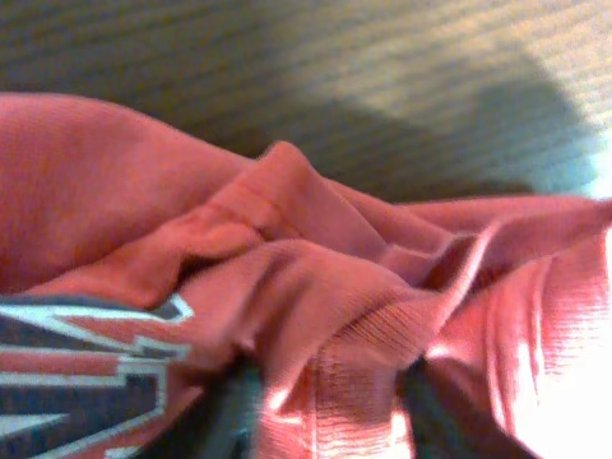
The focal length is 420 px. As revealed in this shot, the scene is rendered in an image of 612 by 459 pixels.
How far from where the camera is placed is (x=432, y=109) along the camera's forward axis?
108 millimetres

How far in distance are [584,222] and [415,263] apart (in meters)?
0.042

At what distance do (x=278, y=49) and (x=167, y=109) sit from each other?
28 millimetres

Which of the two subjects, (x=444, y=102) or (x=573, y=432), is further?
(x=444, y=102)

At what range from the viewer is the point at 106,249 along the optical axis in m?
0.087

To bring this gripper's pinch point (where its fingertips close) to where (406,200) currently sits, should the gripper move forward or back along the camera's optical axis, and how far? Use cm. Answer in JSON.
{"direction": "forward", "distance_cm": 1.9}

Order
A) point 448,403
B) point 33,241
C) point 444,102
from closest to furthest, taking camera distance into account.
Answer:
point 448,403
point 33,241
point 444,102

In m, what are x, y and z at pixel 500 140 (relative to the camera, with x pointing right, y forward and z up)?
(0.057, 0.117, 0.026)

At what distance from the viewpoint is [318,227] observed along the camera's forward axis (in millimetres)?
87

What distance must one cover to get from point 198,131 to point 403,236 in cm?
5.3

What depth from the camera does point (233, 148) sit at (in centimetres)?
9.8

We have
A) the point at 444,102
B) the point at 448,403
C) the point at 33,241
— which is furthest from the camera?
the point at 444,102

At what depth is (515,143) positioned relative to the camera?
0.118m

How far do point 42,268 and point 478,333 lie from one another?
89 mm

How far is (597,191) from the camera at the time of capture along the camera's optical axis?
133mm

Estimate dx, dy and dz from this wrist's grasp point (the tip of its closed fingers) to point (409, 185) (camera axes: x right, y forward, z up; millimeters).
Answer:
(24, 18, 46)

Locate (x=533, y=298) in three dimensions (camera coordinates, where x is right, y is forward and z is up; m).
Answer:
(0.044, 0.077, -0.013)

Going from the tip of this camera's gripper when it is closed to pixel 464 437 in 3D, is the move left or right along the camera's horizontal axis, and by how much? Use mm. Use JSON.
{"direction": "right", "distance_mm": 18}

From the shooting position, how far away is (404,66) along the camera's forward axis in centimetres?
10.3

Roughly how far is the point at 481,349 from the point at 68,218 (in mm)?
85

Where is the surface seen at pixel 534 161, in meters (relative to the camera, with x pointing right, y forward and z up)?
(0.070, 0.122, 0.021)

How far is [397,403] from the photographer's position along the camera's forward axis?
7.3 centimetres

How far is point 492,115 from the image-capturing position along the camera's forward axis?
0.372ft

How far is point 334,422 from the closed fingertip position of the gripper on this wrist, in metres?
0.019

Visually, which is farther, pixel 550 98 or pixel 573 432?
pixel 550 98

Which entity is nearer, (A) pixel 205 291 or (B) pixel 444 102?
(A) pixel 205 291
